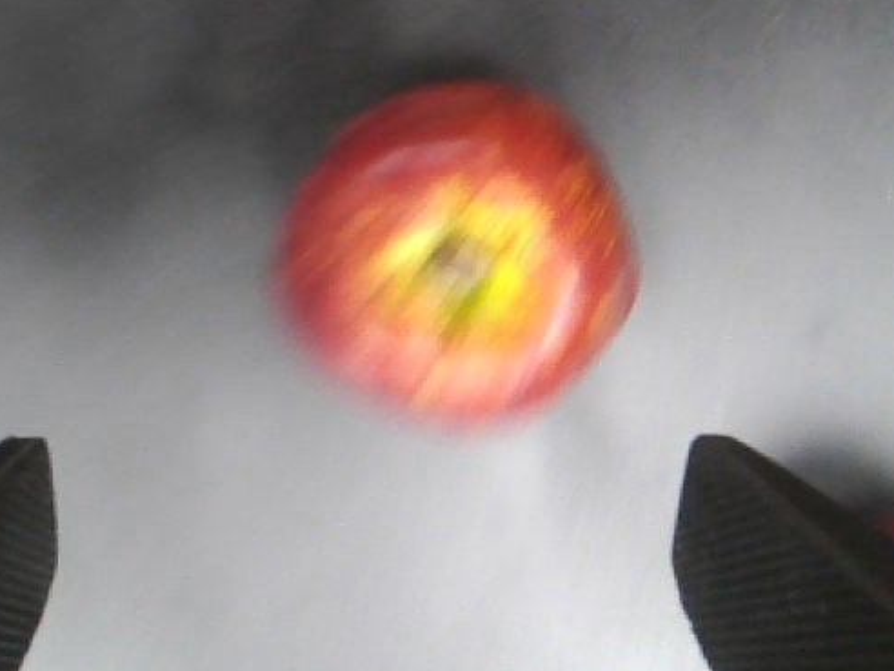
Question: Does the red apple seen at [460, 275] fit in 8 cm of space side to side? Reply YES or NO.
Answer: YES.

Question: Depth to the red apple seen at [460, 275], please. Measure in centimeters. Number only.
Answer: 15.2

